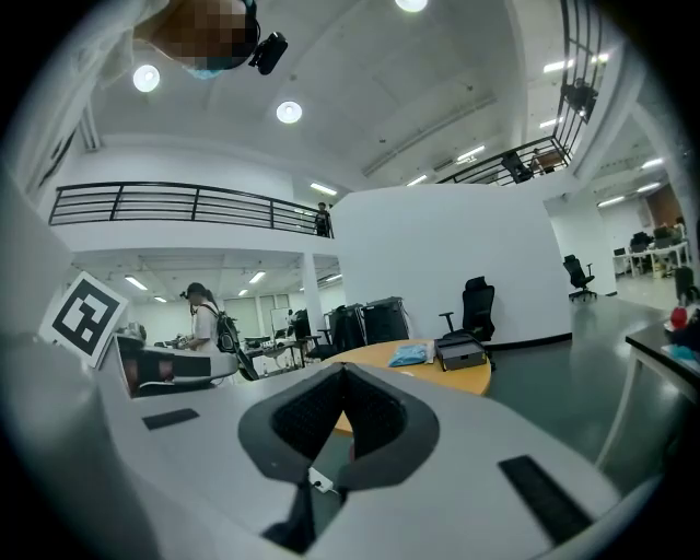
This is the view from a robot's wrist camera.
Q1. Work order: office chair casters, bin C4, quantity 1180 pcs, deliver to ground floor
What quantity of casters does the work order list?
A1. 1180 pcs

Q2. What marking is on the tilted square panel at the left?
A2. It has a blocky black-and-white square marker, like a fiducial tag.

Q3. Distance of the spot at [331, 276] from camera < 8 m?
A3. yes

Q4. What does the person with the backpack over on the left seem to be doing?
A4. Standing and working with their hands

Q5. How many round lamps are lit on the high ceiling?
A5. There are three round ceiling lamps lit.

